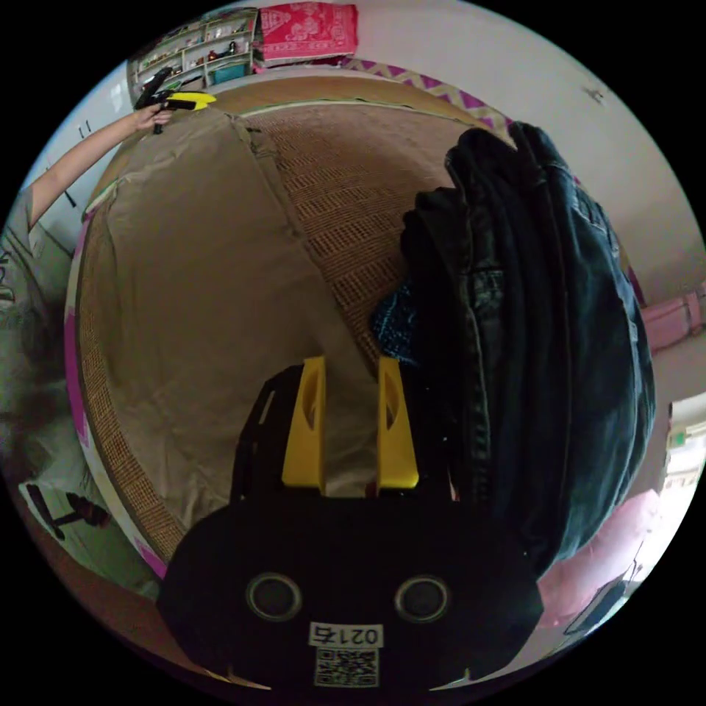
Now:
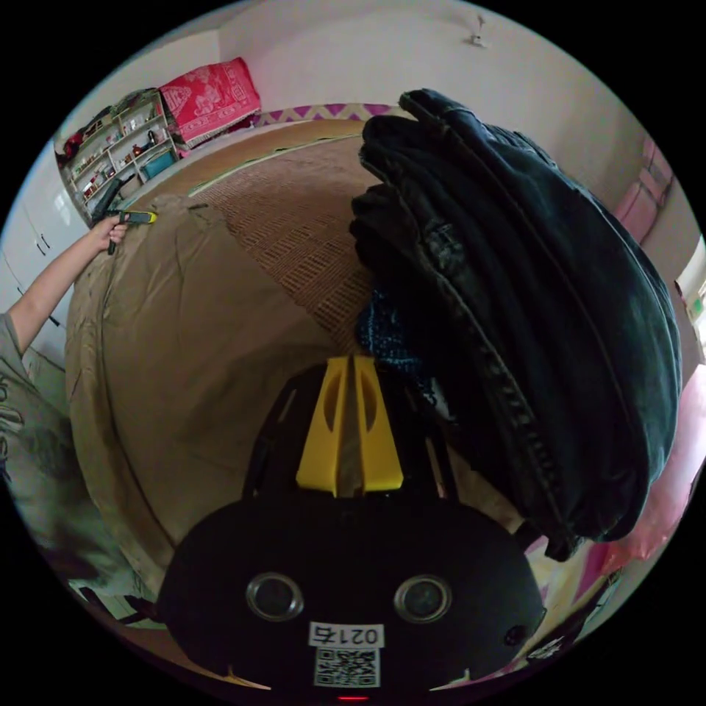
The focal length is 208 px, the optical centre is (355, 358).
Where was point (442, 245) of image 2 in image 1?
[485, 287]
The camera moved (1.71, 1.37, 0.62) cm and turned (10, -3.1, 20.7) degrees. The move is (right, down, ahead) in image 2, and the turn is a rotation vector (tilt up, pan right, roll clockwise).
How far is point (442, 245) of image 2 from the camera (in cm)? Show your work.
Match in image 1: (485, 287)
Lens distortion: too large to triangulate
Depth by eye ≈ 10.4 cm
